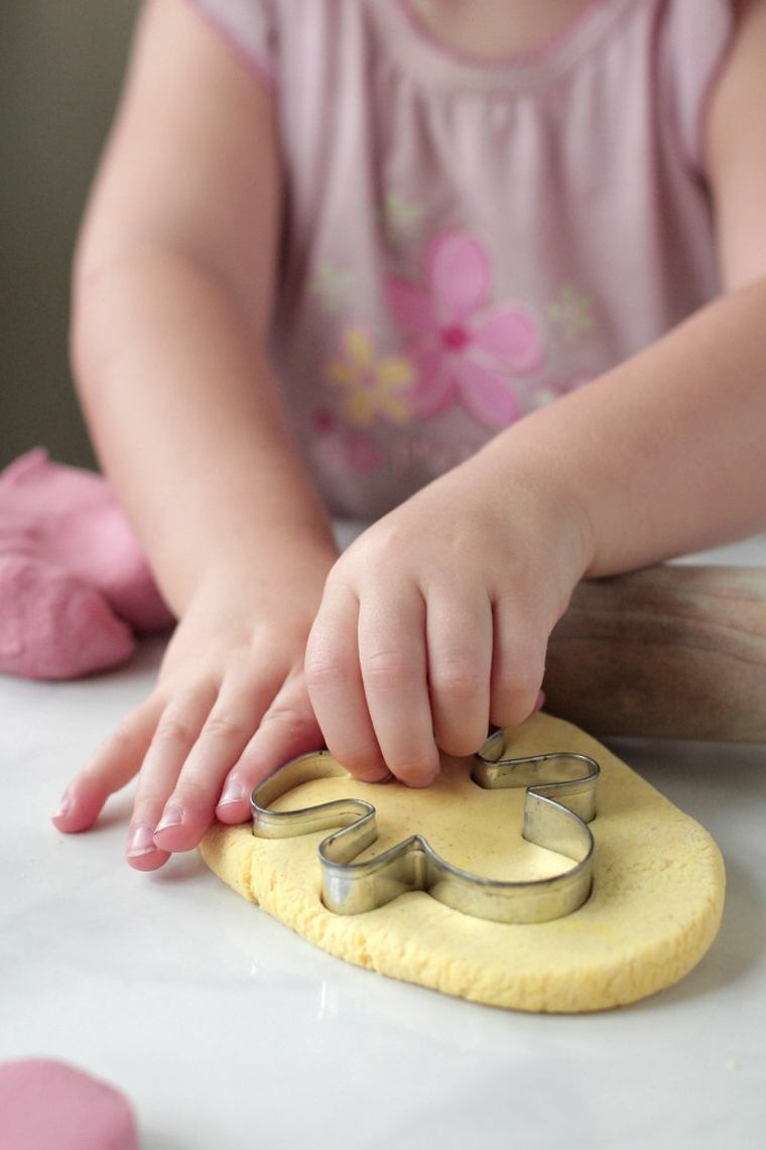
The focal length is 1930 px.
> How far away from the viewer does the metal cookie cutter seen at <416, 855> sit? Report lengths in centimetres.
42.6
